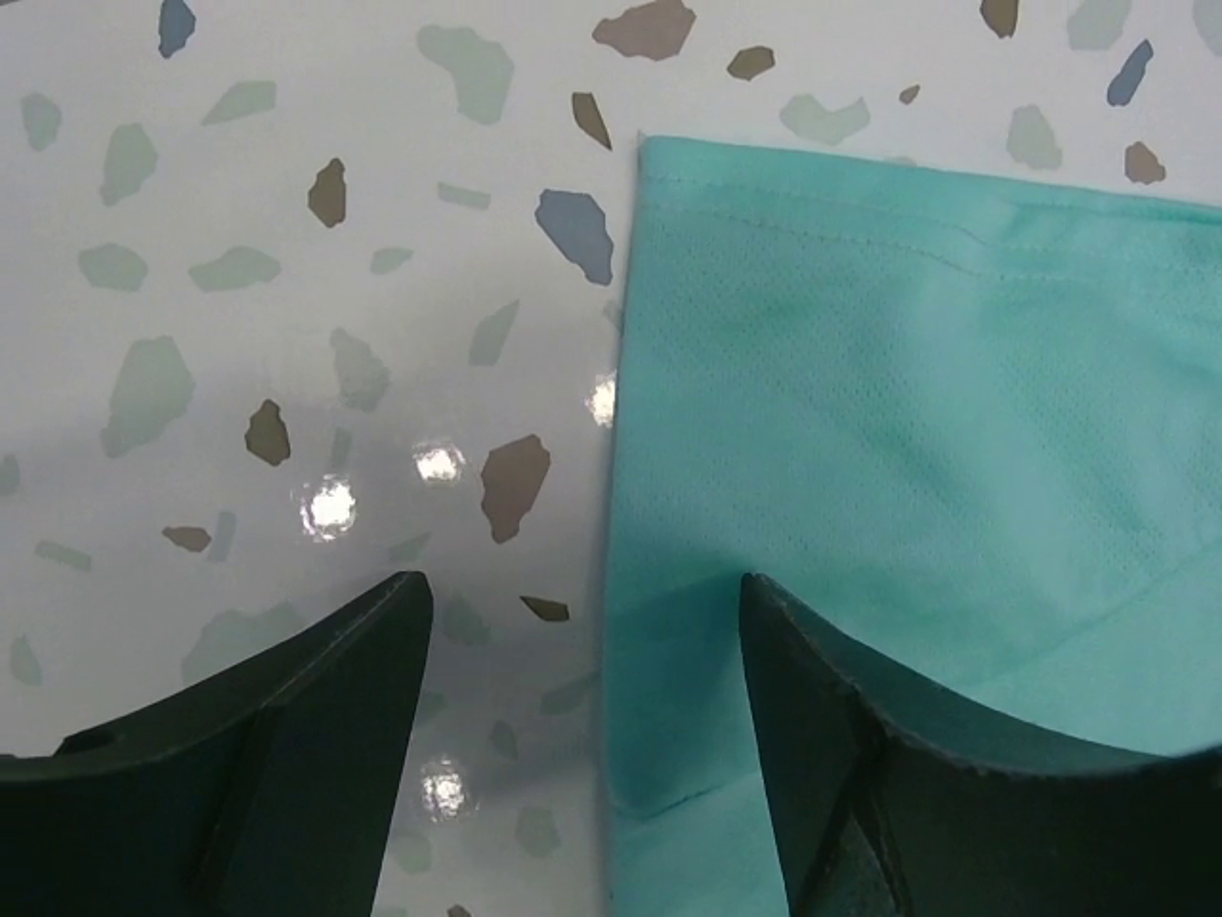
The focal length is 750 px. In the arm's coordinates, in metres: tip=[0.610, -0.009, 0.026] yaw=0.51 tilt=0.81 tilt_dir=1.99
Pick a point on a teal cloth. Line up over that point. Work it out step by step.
Teal cloth: pixel (923, 396)
Spot straight below the gripper: (580, 579)
Offset right in the image ≈ 0.076 m
Offset up in the image ≈ 0.039 m
Image right, in the arm's axes = (cos(yaw), sin(yaw)) = (cos(0.51), sin(0.51)) = (0.873, 0.488)
Image up, in the arm's axes = (-sin(yaw), cos(yaw)) = (-0.488, 0.873)
Move = offset right × image right + offset up × image up = 0.076 × (0.873, 0.488) + 0.039 × (-0.488, 0.873) = (0.047, 0.071) m
Goal = tip + move = (0.610, -0.009) + (0.047, 0.071) = (0.657, 0.062) m
Length of the move = √(0.047² + 0.071²) = 0.085 m
Lined up to begin with (within 0.02 m)? 0.085 ≥ 0.02, so no
